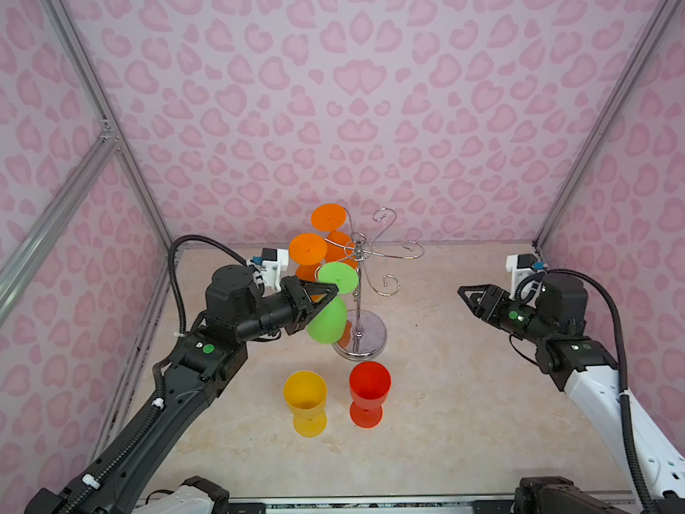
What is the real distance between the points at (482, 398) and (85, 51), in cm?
116.3
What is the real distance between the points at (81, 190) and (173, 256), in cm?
36.3
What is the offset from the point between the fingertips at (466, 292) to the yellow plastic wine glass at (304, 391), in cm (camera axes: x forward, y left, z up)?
1.1, 33.2, -20.5
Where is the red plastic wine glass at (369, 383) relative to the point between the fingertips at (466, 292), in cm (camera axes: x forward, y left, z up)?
-2.9, 20.0, -17.8
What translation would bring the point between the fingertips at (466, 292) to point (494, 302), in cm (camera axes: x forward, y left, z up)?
-10.5, -1.5, -1.4
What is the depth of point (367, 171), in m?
1.07
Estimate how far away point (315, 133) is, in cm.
98.7
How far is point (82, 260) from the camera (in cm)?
87.1
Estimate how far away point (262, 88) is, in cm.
89.8
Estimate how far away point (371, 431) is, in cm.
86.9
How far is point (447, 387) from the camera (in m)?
0.93
